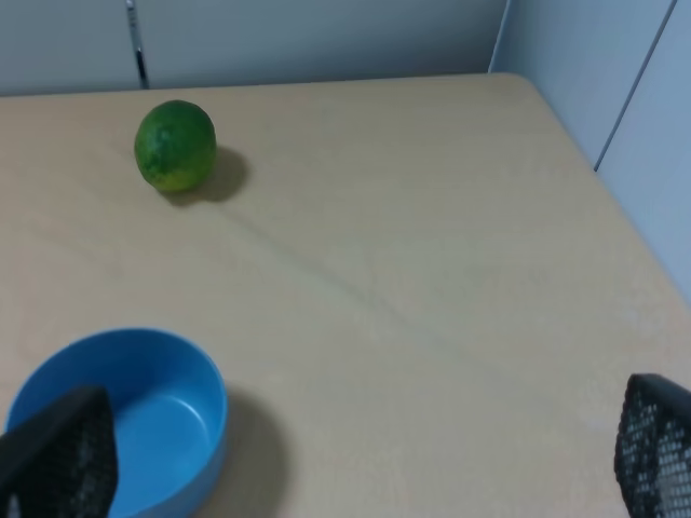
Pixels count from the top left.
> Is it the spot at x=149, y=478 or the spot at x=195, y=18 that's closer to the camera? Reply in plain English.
It's the spot at x=149, y=478.
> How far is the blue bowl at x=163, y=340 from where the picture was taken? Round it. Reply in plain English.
Roughly 15 in.
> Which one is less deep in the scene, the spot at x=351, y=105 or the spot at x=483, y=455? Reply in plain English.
the spot at x=483, y=455
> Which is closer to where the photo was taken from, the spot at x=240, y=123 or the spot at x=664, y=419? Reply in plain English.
The spot at x=664, y=419 is the nearer one.
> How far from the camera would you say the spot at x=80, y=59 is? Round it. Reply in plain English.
Approximately 25 in.
